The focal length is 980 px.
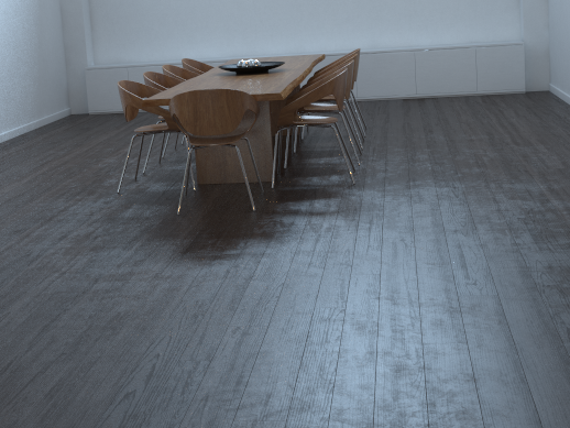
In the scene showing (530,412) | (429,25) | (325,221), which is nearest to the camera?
(530,412)

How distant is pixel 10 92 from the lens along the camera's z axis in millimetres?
10894

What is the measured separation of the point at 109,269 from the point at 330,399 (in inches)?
85.2

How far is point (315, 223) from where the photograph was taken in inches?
239

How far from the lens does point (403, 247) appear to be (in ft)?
17.8

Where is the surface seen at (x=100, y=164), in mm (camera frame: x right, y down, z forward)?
(-1665, -446, 8746)

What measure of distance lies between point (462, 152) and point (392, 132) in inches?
56.0

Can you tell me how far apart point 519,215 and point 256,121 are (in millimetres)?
2257

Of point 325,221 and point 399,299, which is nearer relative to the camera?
point 399,299

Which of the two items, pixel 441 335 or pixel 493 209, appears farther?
pixel 493 209

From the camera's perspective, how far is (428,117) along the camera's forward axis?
10470 mm

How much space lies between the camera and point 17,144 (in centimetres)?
1035

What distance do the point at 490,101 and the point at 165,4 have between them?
4.43m

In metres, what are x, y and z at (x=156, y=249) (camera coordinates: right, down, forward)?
(-0.75, 0.20, 5.68)

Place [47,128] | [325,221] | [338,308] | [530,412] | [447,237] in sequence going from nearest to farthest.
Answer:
1. [530,412]
2. [338,308]
3. [447,237]
4. [325,221]
5. [47,128]

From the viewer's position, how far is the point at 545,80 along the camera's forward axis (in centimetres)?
1214

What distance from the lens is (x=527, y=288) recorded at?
15.1 ft

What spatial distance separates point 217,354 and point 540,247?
2.11 metres

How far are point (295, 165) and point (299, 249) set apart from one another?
8.73 ft

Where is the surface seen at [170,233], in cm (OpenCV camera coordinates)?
(-71, 12, 603)

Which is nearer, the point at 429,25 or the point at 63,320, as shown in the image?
the point at 63,320

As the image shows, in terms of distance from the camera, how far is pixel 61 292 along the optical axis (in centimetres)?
495

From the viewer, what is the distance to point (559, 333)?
158 inches
